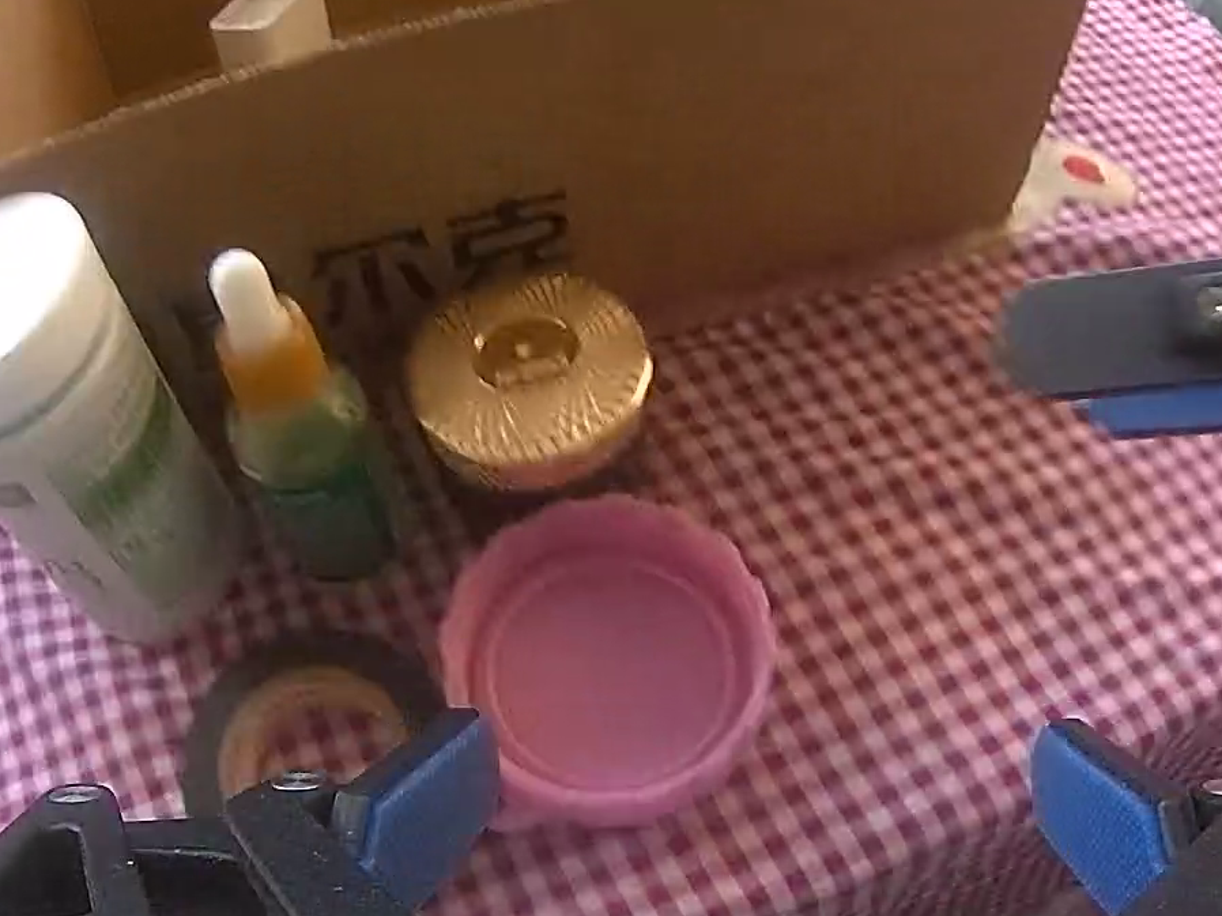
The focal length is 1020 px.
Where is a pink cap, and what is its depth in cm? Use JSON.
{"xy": [610, 670], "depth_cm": 21.8}
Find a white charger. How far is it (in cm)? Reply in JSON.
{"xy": [270, 19], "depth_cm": 28.5}
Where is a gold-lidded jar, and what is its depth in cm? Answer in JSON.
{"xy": [528, 384], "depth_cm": 21.4}
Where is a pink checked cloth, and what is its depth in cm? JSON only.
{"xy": [968, 575], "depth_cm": 24.5}
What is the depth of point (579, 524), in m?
0.22
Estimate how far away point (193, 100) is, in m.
0.17
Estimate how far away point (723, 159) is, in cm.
24.5
